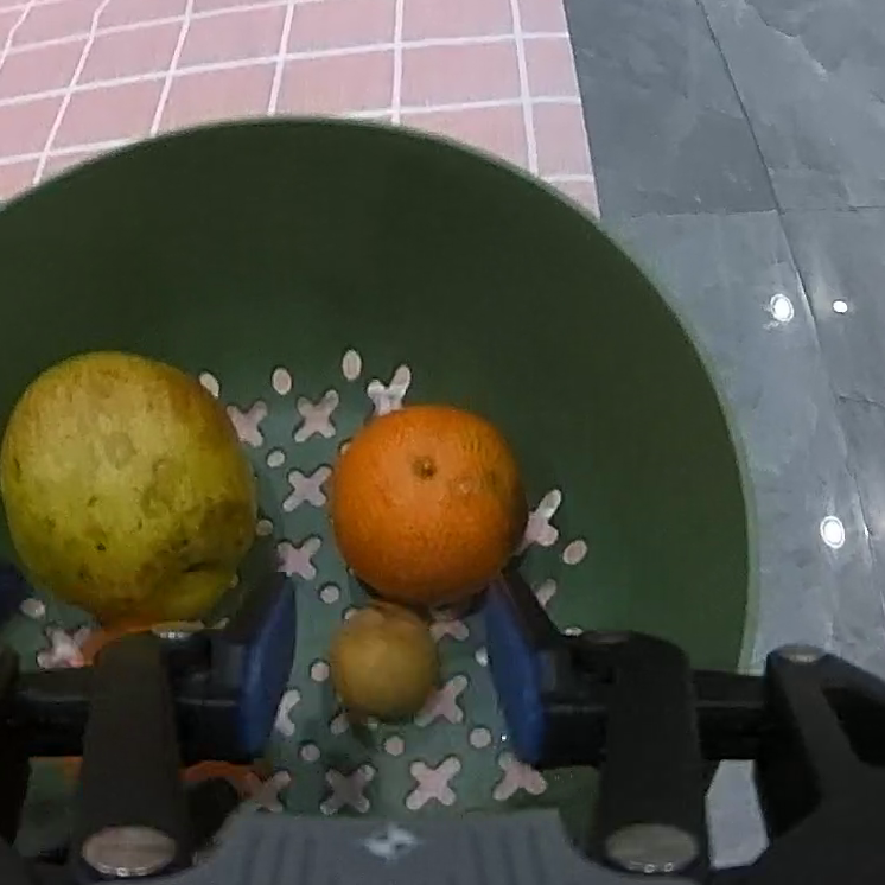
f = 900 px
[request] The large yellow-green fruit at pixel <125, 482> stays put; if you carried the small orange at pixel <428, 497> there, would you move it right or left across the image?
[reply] left
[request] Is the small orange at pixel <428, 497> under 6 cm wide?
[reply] Yep
